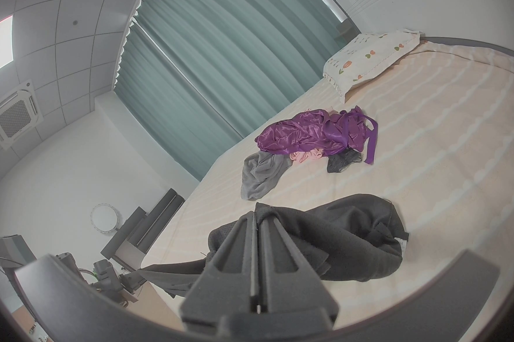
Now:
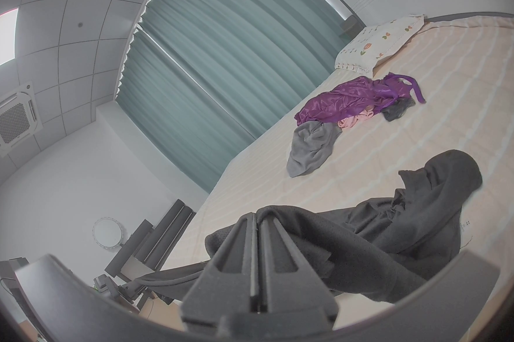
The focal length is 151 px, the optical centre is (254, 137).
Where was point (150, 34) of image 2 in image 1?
[145, 28]
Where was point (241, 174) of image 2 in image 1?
[218, 177]
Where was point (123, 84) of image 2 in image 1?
[120, 75]
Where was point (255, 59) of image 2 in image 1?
[245, 59]
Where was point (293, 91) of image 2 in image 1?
[281, 94]
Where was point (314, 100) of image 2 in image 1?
[271, 127]
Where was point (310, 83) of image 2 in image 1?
[299, 87]
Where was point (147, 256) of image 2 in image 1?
[140, 240]
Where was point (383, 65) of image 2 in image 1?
[358, 90]
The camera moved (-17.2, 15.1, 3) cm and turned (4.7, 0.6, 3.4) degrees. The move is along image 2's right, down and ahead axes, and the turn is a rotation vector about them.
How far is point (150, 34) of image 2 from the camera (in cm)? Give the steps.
Same point in image 1: (145, 28)
Lens distortion: too large to triangulate
Depth ~ 162.6 cm
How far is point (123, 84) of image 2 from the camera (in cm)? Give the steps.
Same point in image 1: (120, 75)
Lens distortion: too large to triangulate
Depth ~ 215.7 cm
